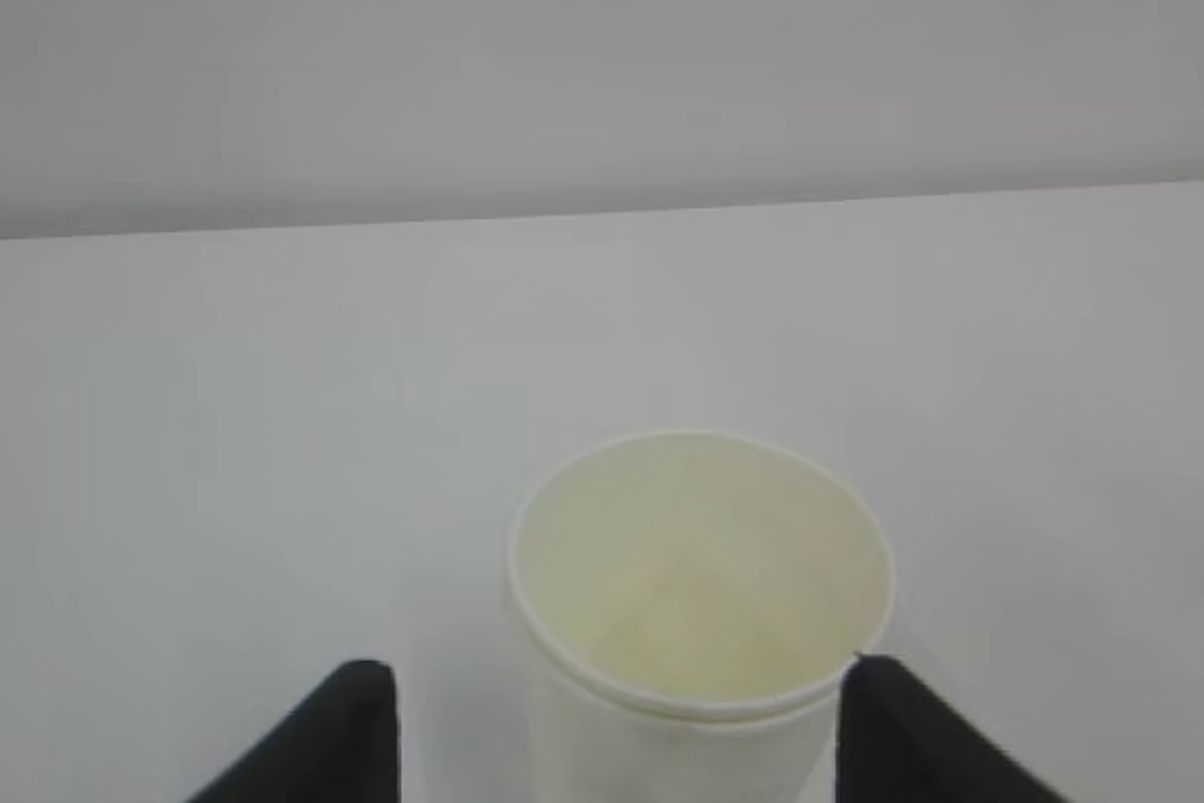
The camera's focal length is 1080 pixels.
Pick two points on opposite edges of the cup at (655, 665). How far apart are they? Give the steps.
Real size ≈ 6.1 cm
Opposite edges: (507, 593), (822, 747)
Size in pixels = √((822 − 507)² + (747 − 593)²) = 351 px
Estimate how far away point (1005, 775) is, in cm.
9.0
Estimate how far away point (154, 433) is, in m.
0.335
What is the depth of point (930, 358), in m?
0.402
